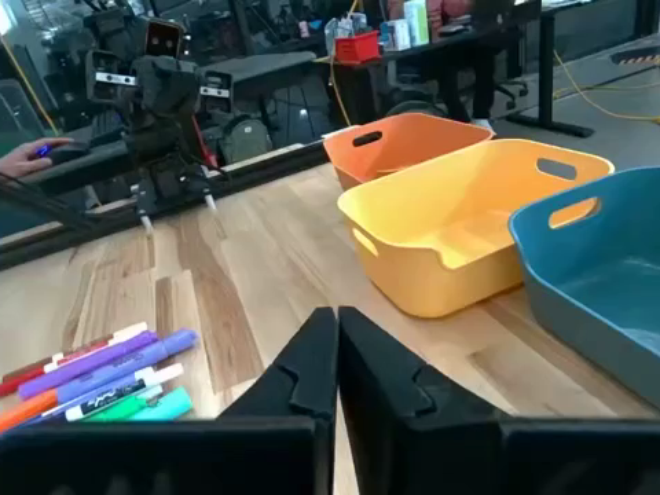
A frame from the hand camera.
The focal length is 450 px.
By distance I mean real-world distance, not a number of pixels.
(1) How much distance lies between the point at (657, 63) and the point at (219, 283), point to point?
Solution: 4437 mm
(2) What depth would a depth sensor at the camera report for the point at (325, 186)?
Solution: 689 mm
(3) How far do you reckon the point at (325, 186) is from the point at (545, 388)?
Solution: 460 mm
